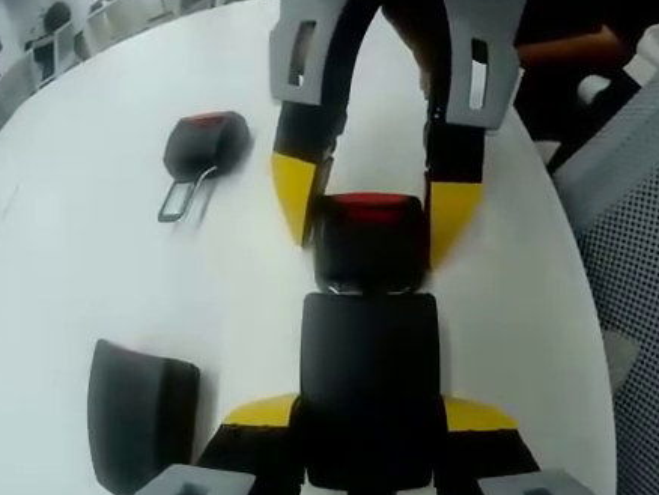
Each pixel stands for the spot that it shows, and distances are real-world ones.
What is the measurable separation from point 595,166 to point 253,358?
229mm

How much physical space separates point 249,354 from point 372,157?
0.456 feet

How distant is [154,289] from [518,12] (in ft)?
0.725

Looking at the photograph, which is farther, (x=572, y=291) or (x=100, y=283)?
(x=100, y=283)

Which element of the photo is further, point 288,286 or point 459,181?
point 288,286

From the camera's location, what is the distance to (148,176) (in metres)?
0.215

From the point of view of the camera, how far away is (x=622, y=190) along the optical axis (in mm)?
131

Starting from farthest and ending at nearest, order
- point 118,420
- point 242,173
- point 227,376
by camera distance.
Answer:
point 242,173 > point 227,376 > point 118,420

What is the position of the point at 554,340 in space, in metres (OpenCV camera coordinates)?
(0.112, 0.048, 0.127)

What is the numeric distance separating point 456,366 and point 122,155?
0.300m

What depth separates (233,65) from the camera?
29.5 cm

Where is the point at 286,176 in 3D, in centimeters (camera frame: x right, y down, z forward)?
(-2.0, -3.2, 14.1)

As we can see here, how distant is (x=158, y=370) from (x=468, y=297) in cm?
14.8

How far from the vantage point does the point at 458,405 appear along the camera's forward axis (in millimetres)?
90

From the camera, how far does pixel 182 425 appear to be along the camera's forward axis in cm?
11.8

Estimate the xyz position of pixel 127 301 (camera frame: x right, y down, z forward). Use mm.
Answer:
(-122, 32, 162)

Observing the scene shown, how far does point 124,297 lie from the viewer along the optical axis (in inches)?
6.45

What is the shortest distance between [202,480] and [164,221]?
0.539ft

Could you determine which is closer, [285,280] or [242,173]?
[285,280]

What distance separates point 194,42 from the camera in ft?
1.193

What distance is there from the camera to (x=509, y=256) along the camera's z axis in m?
0.154

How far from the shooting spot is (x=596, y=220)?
15.2cm

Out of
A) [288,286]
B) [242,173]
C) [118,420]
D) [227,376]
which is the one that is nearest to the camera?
[118,420]
